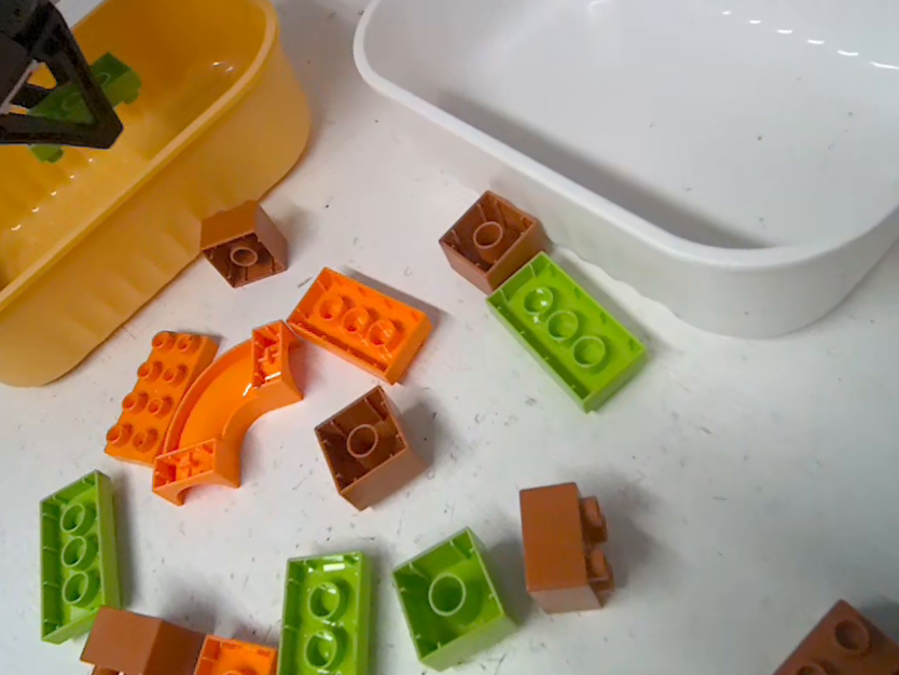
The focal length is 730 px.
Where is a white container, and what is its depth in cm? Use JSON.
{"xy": [709, 55], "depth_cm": 34.1}
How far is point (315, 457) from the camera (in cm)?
31.7
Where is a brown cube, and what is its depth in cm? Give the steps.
Pixel: (558, 518)
Edges: (524, 554), (603, 543)
Apparent span = sqrt((603 - 524)**2 + (554 - 543)**2) = 80 px
Real span ~ 2.6 cm
Distance from the camera = focal length * real span / apparent span = 730 * 2.6 / 80 = 23.7 cm
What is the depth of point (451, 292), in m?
0.333
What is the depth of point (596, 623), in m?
0.244
